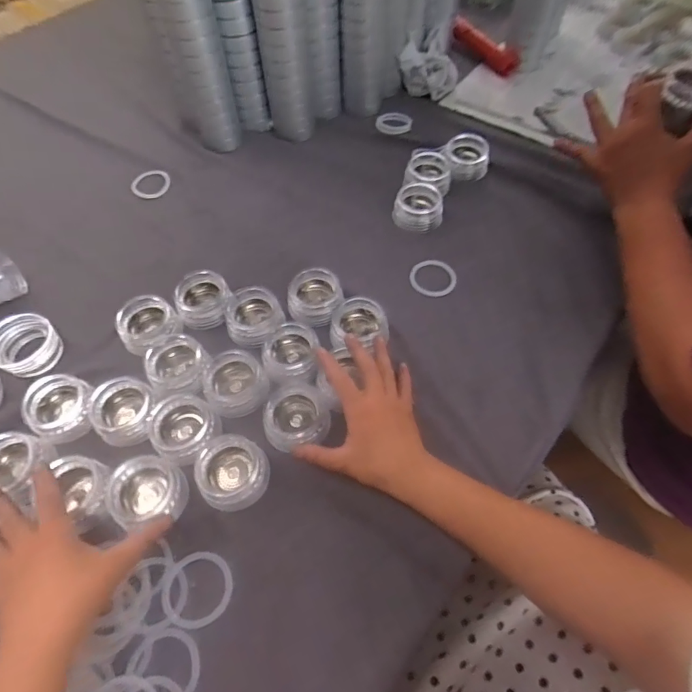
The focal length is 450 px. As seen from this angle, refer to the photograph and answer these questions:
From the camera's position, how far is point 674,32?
853 mm

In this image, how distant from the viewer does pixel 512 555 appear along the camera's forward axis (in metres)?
0.331

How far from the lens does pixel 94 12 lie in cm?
86.0

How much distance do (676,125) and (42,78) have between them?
1070 mm

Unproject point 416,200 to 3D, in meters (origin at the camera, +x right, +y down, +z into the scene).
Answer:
(0.094, -0.194, 0.593)

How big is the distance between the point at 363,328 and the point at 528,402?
7.38 inches

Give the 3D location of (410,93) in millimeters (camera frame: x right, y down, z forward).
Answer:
(107, -419, 741)

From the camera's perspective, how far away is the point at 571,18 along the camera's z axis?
3.077ft

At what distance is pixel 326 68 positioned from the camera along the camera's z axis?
0.661m

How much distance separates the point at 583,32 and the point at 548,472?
0.876 meters

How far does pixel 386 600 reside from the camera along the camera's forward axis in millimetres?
364

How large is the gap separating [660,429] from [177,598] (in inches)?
21.55

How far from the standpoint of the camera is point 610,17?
87.8 centimetres

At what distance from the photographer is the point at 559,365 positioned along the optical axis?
46.5 centimetres

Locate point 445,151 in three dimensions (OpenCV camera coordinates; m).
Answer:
(0.142, -0.277, 0.637)

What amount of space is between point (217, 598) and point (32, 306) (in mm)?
412

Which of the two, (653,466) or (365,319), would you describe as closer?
(365,319)

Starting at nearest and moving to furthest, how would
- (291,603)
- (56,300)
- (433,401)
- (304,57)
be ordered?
(291,603)
(433,401)
(56,300)
(304,57)

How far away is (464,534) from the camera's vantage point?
0.349m

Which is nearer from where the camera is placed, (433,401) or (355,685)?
(355,685)

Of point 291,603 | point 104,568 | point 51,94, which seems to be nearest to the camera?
point 104,568

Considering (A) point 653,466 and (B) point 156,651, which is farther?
(A) point 653,466

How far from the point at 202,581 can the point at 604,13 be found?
118.8cm
